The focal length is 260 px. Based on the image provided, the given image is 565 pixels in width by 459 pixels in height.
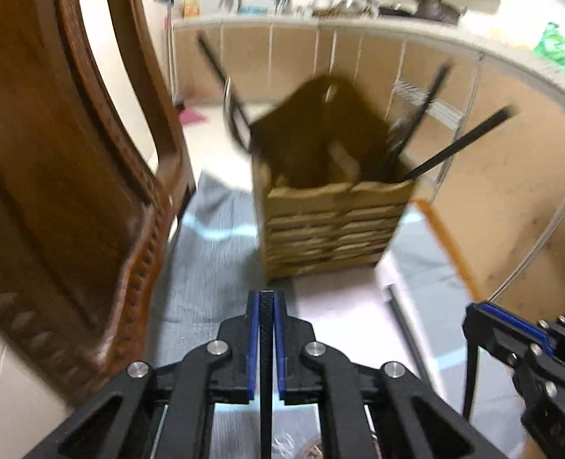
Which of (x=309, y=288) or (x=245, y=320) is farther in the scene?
(x=309, y=288)

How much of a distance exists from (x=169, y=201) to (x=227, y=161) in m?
1.088

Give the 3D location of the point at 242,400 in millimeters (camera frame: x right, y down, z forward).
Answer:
(-12, 53, 66)

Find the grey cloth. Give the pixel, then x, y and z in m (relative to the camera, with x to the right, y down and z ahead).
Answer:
[206,285], at (-0.083, 0.061, 0.266)

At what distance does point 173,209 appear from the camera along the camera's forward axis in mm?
248

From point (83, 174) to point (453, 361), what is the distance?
14.10 inches

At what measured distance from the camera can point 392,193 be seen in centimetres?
20.5

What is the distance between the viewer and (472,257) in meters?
0.597

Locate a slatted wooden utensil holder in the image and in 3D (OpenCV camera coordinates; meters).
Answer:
(331, 227), at (0.043, -0.002, 0.225)

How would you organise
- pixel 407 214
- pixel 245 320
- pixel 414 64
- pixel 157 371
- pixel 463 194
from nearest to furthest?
pixel 157 371 < pixel 245 320 < pixel 407 214 < pixel 463 194 < pixel 414 64

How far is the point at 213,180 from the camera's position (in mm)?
393

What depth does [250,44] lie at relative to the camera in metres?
1.584

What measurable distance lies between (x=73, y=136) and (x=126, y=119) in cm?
107.4

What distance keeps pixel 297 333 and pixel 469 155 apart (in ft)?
2.503

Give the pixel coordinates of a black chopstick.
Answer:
[265, 386]

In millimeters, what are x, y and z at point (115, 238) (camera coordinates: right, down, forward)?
(-116, 6, 152)

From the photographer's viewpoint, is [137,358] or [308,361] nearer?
[308,361]

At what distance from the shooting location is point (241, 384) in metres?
0.067

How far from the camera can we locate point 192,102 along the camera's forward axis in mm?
1871

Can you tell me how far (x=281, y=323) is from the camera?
0.315 feet
